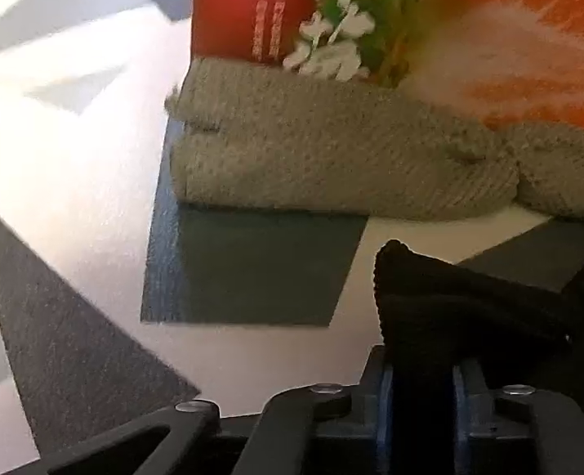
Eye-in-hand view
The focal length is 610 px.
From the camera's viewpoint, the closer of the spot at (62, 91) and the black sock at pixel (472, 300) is the black sock at pixel (472, 300).
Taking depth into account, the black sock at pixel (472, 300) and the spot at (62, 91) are 24.8 centimeters apart.
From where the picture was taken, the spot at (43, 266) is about 21.4 centimeters away.
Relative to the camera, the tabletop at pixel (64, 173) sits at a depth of 25.5 centimeters.
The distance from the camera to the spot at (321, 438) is 9.4 centimeters.
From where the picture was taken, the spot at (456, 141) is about 24.9 centimeters away.
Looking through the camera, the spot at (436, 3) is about 23.2 centimeters away.
